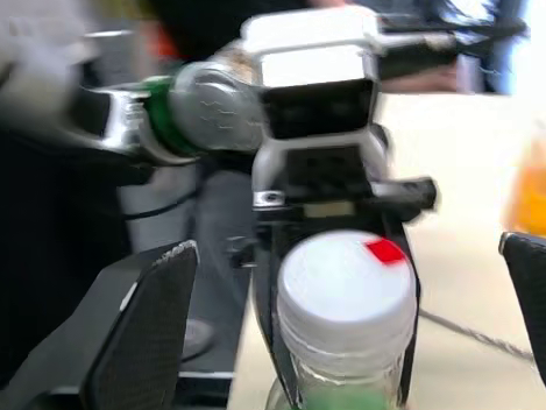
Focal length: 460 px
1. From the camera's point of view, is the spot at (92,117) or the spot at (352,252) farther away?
spot at (92,117)
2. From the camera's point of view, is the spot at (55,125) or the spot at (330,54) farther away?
spot at (55,125)
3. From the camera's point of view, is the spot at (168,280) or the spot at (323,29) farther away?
spot at (323,29)
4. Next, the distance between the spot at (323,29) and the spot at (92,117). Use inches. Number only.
9.4
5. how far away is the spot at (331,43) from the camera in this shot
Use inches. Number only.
5.9
